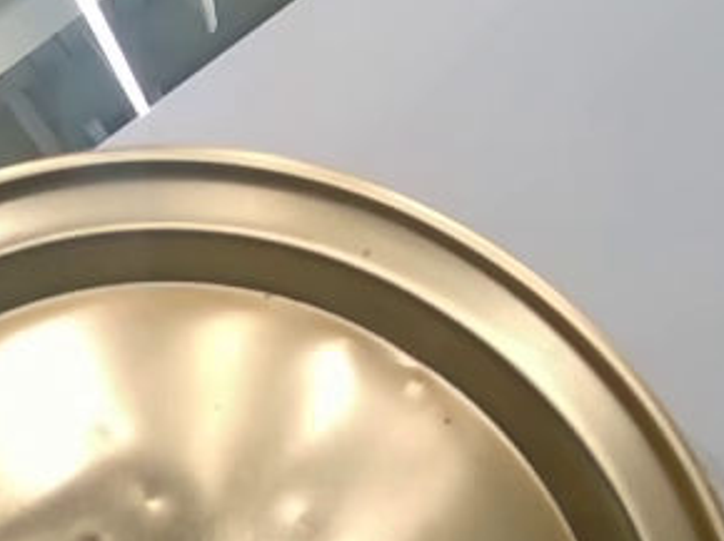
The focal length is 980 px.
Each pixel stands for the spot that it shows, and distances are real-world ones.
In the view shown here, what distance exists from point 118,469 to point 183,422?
0.039ft

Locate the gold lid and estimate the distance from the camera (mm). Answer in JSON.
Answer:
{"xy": [188, 442], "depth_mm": 143}

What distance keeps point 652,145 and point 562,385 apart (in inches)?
13.80

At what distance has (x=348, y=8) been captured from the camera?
515mm

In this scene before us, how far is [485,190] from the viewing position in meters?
0.472

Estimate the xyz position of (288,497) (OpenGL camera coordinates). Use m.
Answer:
(-0.011, -0.034, -0.141)

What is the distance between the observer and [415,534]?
142 millimetres

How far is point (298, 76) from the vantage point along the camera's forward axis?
503 mm

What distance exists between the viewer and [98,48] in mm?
3633

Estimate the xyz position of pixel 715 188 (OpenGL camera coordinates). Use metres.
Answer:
(0.156, 0.035, -0.462)

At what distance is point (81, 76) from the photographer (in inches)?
146.33

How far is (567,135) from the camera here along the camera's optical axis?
0.478 m

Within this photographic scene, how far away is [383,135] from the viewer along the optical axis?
0.486 meters
